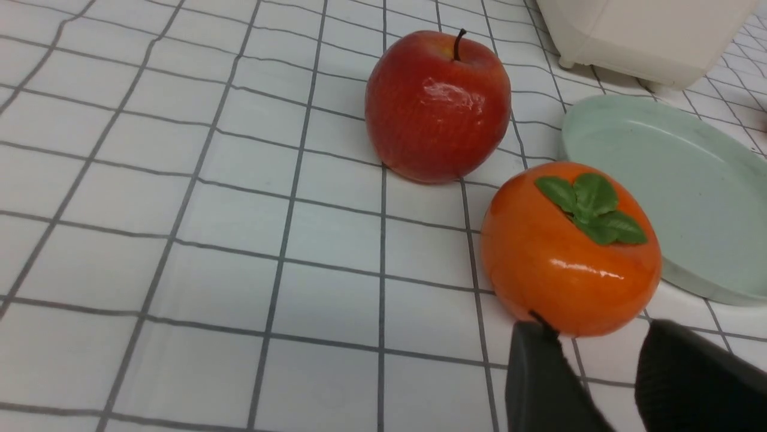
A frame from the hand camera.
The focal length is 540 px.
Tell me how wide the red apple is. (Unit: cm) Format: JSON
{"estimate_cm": 7.5}
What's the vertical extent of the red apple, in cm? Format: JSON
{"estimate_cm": 7.0}
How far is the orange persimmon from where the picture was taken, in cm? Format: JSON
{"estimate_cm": 22.0}
